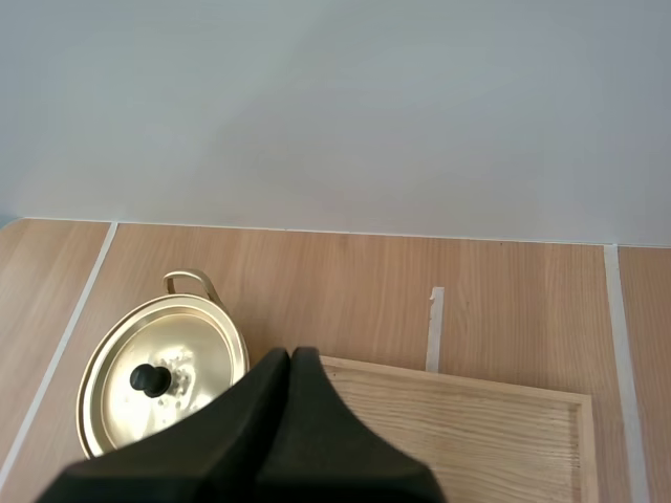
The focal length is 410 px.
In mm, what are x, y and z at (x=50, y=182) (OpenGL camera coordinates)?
(-356, 90, -498)

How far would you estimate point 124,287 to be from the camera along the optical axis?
20.57 inches

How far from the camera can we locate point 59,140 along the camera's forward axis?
0.402 metres

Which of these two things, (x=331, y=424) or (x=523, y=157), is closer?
(x=331, y=424)

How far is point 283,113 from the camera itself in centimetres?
31.3

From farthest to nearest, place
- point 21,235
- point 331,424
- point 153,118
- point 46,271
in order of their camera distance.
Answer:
point 21,235 > point 46,271 > point 153,118 > point 331,424

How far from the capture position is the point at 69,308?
528 mm

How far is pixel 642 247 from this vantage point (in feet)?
1.287

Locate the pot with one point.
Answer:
(156, 372)

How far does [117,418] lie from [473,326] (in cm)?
34.6

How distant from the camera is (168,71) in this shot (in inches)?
11.43

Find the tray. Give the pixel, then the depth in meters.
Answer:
[471, 430], 0.353 meters

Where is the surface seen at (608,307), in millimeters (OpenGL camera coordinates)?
(253, -49, -377)

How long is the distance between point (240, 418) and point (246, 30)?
0.246 meters

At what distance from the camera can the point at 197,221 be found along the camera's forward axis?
528mm

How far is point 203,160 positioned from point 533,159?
292mm

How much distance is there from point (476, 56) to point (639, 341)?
0.295m

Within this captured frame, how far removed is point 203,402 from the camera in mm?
356

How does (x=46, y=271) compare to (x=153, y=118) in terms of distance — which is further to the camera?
(x=46, y=271)
